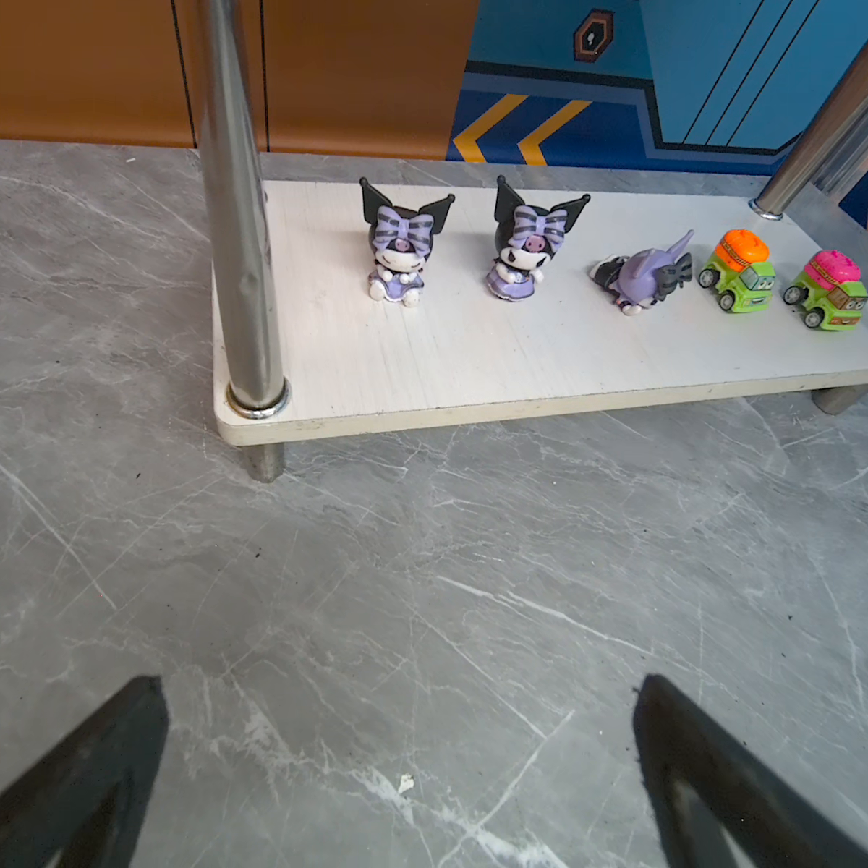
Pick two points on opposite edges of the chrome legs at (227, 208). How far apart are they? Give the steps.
True size: about 1.8 cm
Edge pixels: (208, 211), (264, 205)
Apparent size = sqrt((264 - 208)^2 + (211 - 205)^2) = 56 px
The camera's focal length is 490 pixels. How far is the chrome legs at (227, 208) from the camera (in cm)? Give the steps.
Distance from the camera = focal length * true size / apparent size = 490 * 1.8 / 56 = 15.8 cm
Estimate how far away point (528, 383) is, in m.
0.28
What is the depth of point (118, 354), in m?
0.32
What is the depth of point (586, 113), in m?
0.58
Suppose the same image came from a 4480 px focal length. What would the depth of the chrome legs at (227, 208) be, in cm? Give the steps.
Distance from the camera = focal length * true size / apparent size = 4480 * 1.8 / 56 = 144.0 cm
